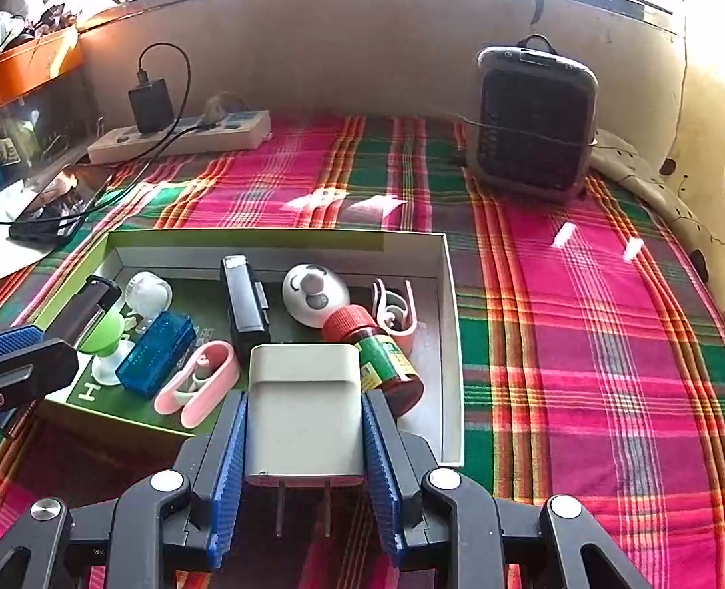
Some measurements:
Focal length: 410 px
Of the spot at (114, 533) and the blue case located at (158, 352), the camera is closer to the spot at (114, 533).
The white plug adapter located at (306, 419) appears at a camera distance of 11cm.
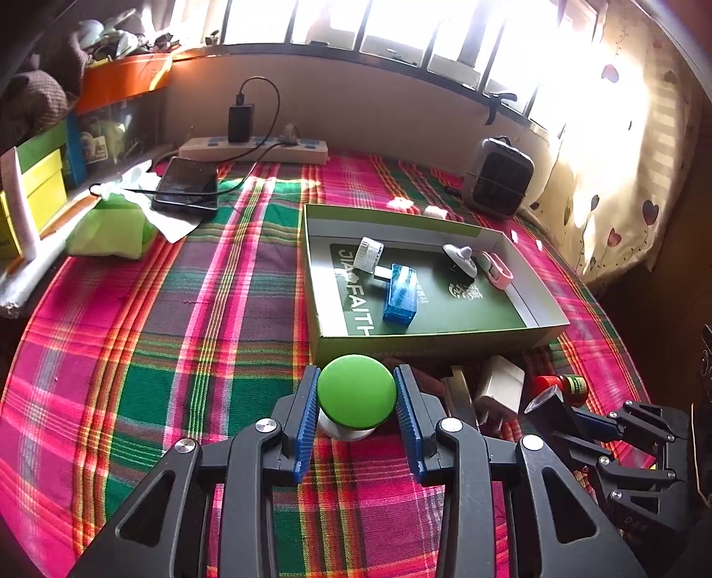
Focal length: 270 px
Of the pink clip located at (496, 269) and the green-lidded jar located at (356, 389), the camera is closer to the green-lidded jar.
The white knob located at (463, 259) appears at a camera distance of 25cm.
